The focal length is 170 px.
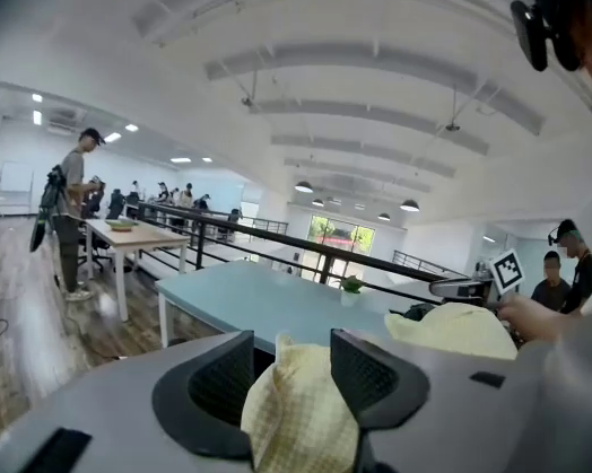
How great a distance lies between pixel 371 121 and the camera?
3242 millimetres

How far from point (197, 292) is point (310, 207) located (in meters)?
6.105

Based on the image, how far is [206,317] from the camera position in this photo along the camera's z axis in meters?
0.560

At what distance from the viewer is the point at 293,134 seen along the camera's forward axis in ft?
15.351

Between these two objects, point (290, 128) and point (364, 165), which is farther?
point (364, 165)

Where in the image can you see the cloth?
(296, 432)

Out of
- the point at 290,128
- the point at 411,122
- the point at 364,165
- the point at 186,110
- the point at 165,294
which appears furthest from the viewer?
the point at 364,165

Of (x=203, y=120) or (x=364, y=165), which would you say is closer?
(x=203, y=120)

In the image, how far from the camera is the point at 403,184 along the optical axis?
195.95 inches

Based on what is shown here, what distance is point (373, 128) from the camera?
3449 mm

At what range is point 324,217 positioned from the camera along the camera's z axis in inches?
258.17

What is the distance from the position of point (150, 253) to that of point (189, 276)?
2.118 m

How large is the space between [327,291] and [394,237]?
262.04 inches

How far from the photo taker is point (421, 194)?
5.452m

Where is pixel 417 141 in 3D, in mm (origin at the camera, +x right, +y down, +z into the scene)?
(2863, -2277, 3307)

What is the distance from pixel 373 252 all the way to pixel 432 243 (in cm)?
226.4

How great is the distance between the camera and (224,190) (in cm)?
521.3

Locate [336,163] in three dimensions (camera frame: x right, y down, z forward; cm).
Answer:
(136.9, -251.6, 555.6)
